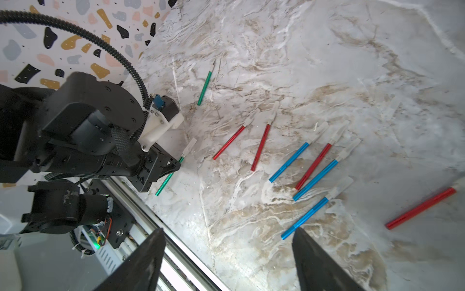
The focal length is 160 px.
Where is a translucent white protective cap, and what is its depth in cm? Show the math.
Pixel: (336, 135)
Endpoints: (330, 143), (348, 120)
Apparent span = √((348 - 330)² + (143 - 120)²) = 29 px
Real span ≈ 4.9 cm
Distance from the camera = focal length × real span / apparent span = 160 × 4.9 / 29 = 27.0 cm
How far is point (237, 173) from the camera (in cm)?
33.1
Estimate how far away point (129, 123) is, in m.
0.18
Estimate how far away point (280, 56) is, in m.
0.38
